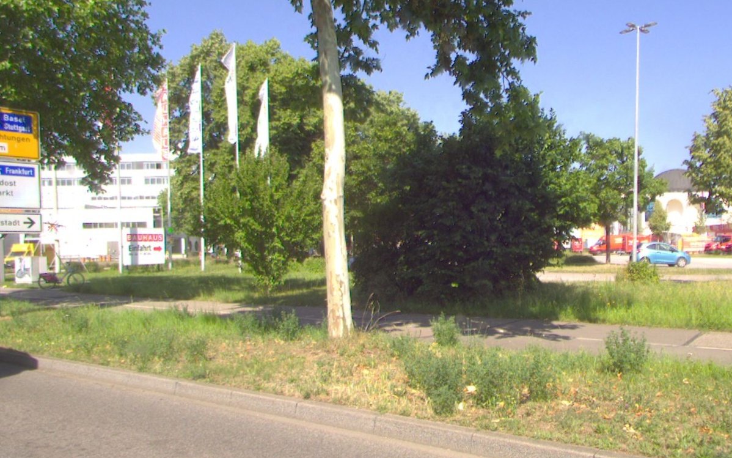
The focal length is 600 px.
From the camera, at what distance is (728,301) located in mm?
11349

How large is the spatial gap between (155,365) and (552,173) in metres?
10.8

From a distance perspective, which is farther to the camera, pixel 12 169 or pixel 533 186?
pixel 12 169

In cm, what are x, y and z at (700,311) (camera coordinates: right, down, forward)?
(672, 158, 1129)

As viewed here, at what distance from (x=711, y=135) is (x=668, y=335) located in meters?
11.3

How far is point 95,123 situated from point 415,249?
906 centimetres

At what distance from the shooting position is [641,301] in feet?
41.1

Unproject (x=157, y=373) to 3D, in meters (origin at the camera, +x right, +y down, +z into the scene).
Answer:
(-2.53, 1.73, 7.71)

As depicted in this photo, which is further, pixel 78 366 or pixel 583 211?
pixel 583 211

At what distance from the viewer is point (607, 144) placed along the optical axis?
3477cm

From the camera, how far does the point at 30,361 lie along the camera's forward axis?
962cm

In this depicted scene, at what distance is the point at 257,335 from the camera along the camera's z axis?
10.8 m

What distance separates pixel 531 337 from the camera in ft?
33.8

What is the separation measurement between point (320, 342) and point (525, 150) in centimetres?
851

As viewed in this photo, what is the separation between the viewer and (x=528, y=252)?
45.6ft

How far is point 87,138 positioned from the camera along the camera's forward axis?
19027mm

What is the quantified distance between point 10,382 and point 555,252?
11.1 metres

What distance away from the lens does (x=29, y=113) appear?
1618 cm

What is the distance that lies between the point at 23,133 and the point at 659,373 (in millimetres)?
15539

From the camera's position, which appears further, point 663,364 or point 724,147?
point 724,147

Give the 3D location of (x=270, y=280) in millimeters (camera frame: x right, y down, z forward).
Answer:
(-3259, 1767, 21537)

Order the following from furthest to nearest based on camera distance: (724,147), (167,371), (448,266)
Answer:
1. (724,147)
2. (448,266)
3. (167,371)

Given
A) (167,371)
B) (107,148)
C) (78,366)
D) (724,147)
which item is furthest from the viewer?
(107,148)
